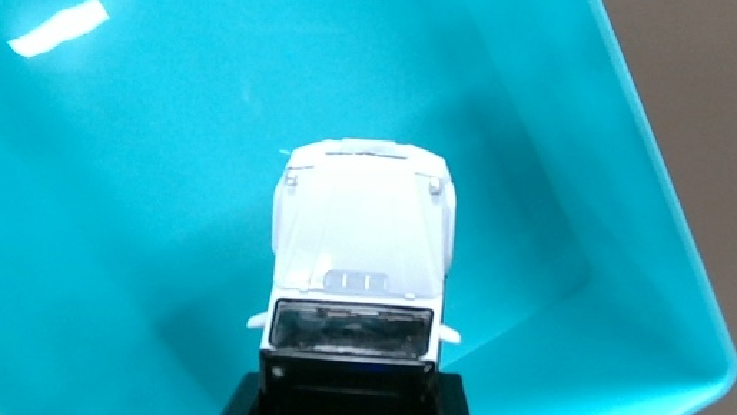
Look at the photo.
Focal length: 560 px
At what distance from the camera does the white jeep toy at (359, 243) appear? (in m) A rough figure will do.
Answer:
approx. 0.15 metres
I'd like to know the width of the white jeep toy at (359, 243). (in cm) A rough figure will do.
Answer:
approx. 5 centimetres
